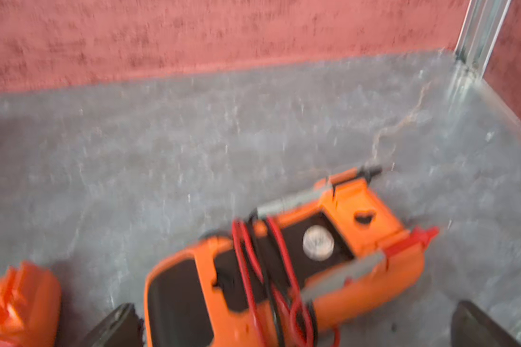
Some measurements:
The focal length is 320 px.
Query: Along the line the hand is pointing, how far ahead of the fingertips does the orange multimeter at (274, 285) lie (mm)? Tell me briefly.
Result: 65 mm from the fingertips.
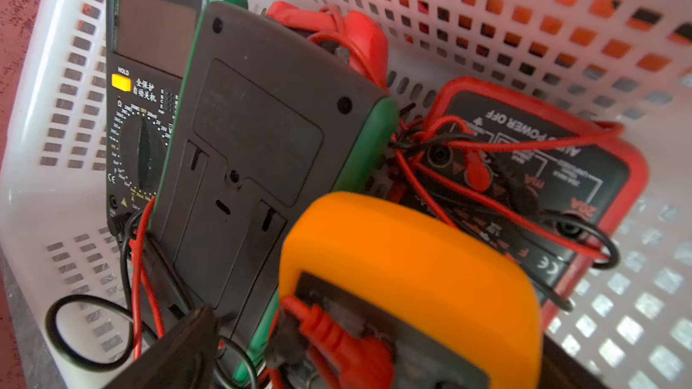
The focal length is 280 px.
Query: Along the line the hand is pointing, how far ahead of the fingertips does the red leads at (137, 283) lie (mm)? Tell me briefly.
Result: 30 mm from the fingertips.
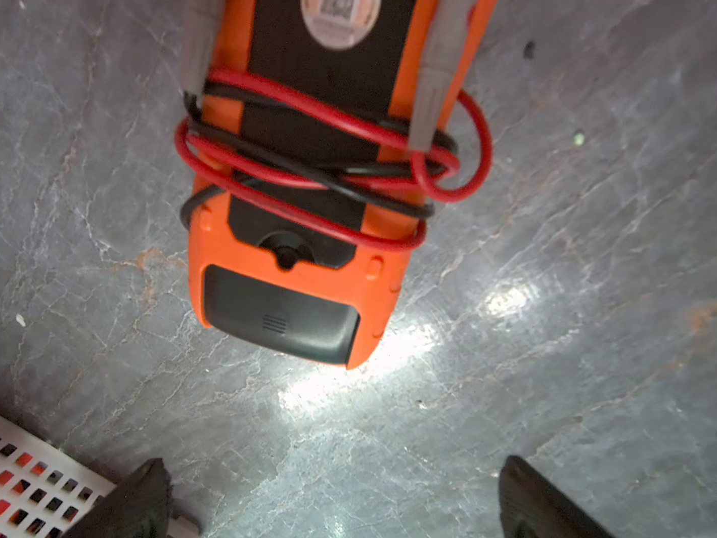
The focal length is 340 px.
Query: Along the line the hand is pointing, how far ahead of the fingertips does the orange multimeter at (306, 198) lie (mm)? Tell me briefly.
Result: 37 mm from the fingertips.
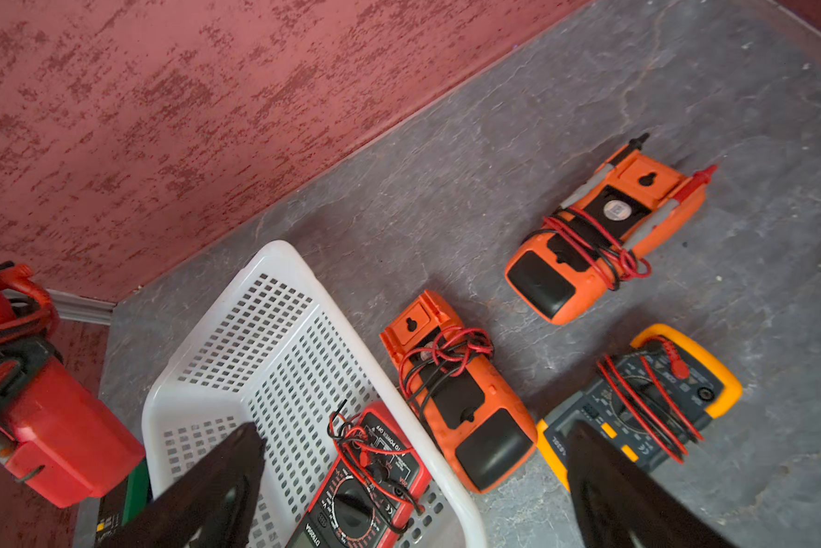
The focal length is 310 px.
Query: Along the line the hand is pointing, how far ahead of the fingertips does the orange meter at (456, 410) lie (mm)? Tell me briefly.
Result: 128 mm from the fingertips.
